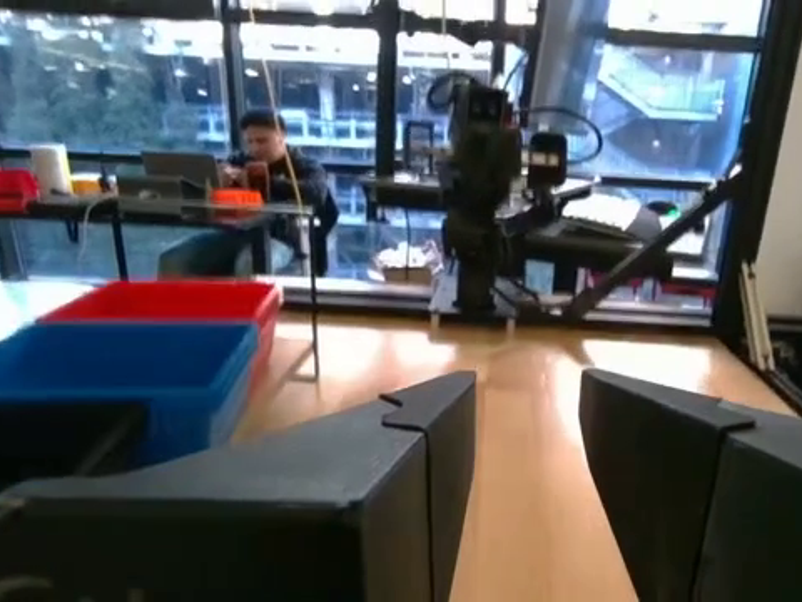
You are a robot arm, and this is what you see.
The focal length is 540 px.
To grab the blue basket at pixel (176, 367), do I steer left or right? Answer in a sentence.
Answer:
With the gripper as reference, the blue basket at pixel (176, 367) sits to the left.
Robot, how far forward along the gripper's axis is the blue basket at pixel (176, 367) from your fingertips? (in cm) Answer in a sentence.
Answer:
Measured along the approach axis, the fingertips are short of the blue basket at pixel (176, 367) by 29.5 centimeters.
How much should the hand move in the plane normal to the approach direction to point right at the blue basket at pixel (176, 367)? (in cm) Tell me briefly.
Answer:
Go 25.6 centimeters left and 13.9 centimeters down.
